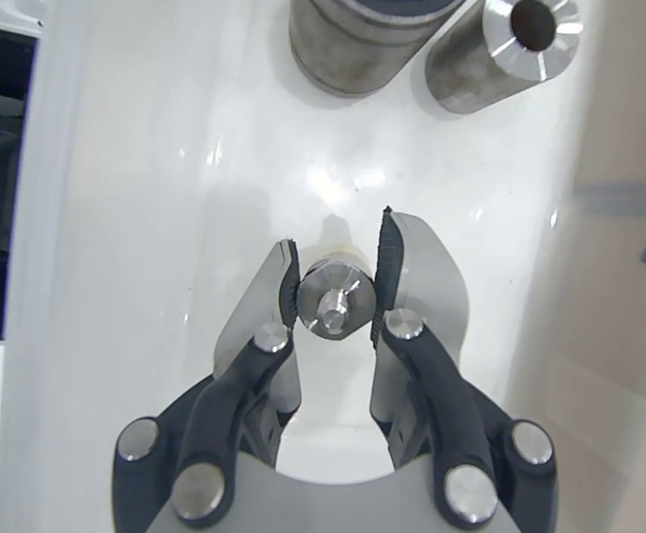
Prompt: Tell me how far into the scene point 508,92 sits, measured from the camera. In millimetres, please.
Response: 125 millimeters

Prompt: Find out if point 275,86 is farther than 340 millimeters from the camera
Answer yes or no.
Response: no

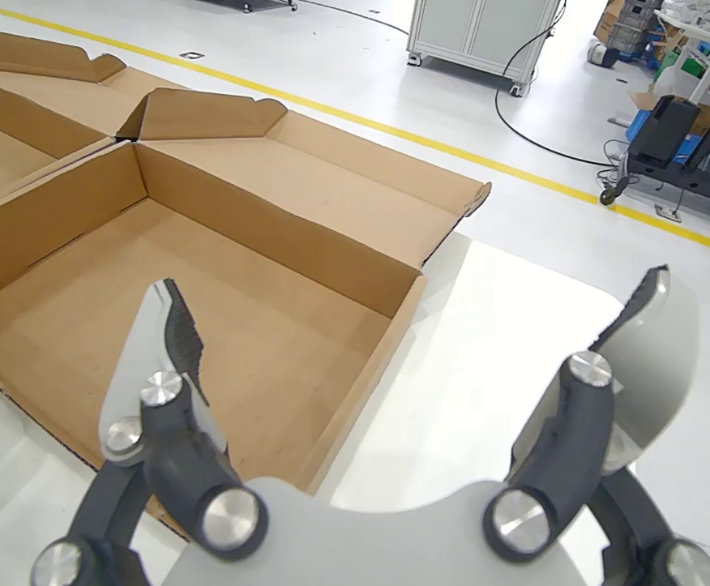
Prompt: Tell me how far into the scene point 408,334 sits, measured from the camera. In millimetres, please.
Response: 360 millimeters

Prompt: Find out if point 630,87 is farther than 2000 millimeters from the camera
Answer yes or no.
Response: yes

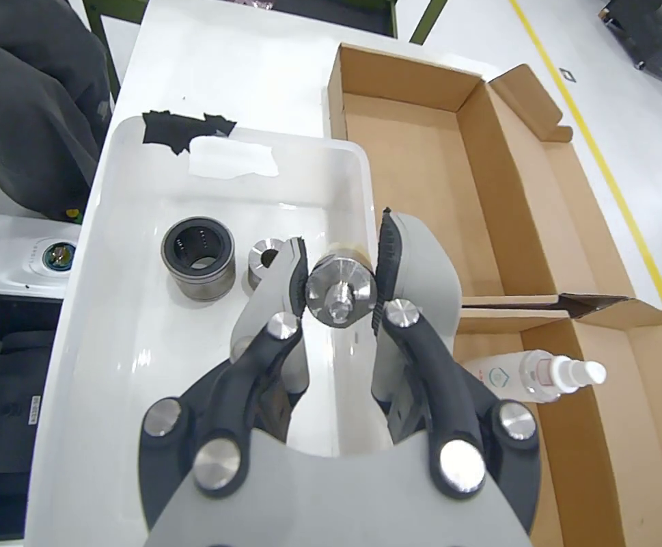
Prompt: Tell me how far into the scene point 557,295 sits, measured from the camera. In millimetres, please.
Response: 318 millimeters

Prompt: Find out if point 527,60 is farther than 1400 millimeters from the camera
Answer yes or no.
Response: yes

